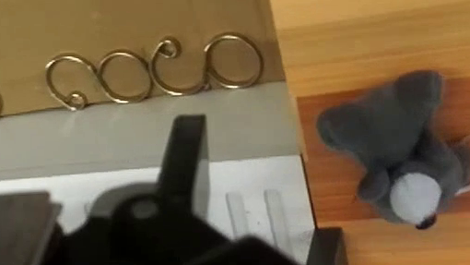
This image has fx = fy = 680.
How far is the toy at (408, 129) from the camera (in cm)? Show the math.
Real size: about 5.6 cm
Opposite edges: (381, 84), (452, 199)
Apparent size = sqrt((452 - 381)^2 + (199 - 84)^2) = 135 px
Distance from the camera = focal length * real size / apparent size = 680 * 5.6 / 135 = 28.2 cm
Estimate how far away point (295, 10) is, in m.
0.277
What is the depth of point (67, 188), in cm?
33.4
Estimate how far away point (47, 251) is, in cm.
10.2
